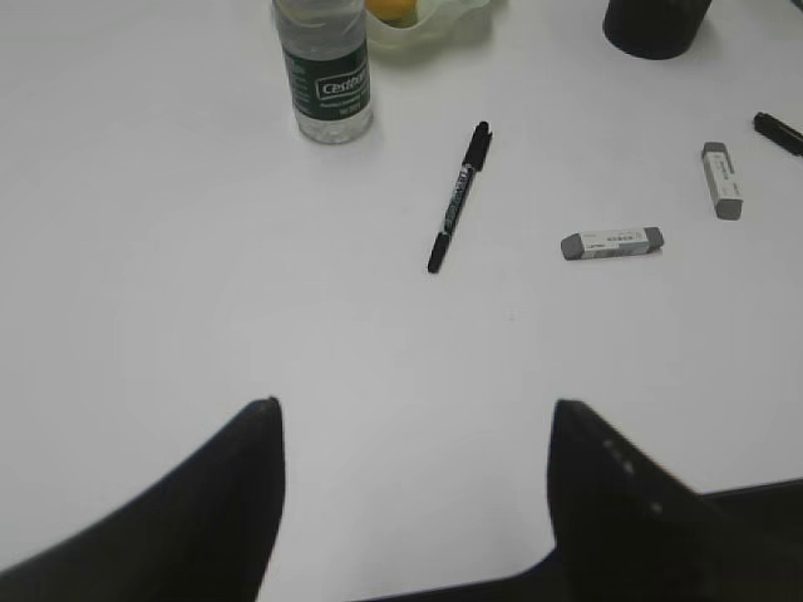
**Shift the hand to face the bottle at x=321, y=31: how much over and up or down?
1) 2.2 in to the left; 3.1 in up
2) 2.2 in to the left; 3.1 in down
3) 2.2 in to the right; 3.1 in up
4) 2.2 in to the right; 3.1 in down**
1

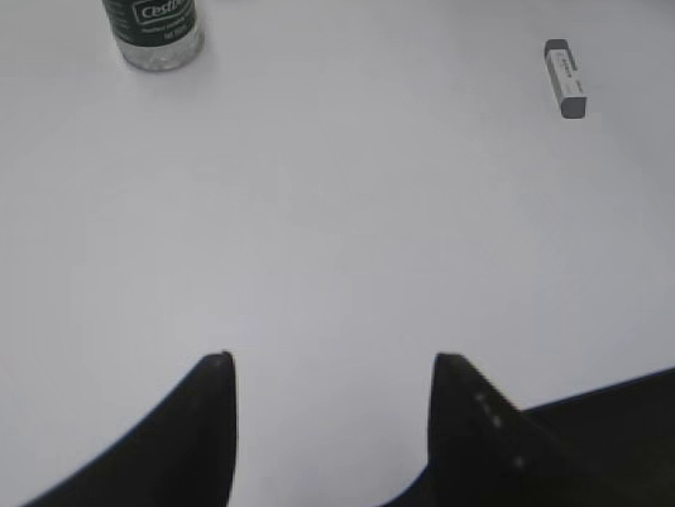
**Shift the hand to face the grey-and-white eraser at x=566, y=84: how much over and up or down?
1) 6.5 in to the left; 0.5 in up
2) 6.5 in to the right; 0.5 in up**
2

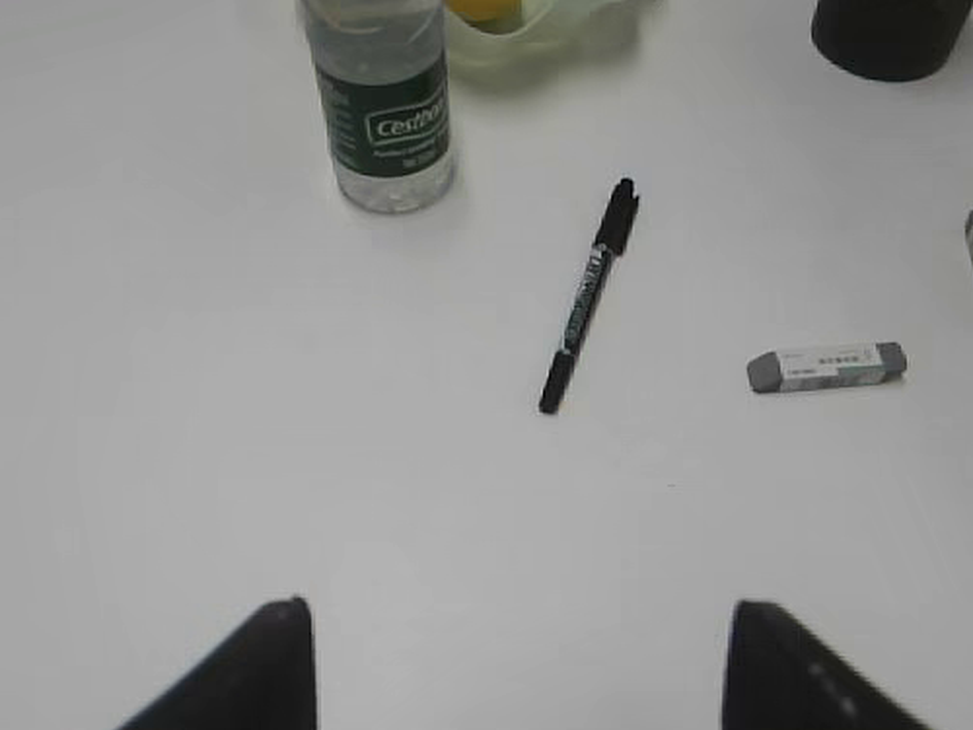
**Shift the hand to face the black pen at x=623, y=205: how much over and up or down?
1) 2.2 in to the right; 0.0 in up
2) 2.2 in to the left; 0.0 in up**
1

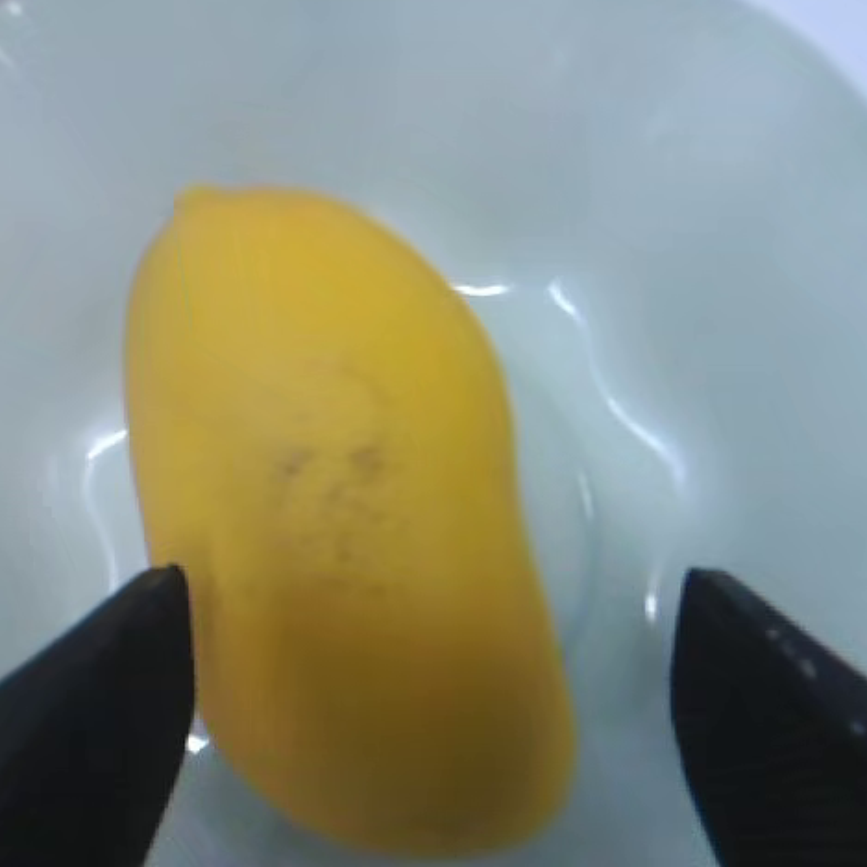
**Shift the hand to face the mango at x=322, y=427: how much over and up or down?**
0.6 in to the left; 0.7 in up

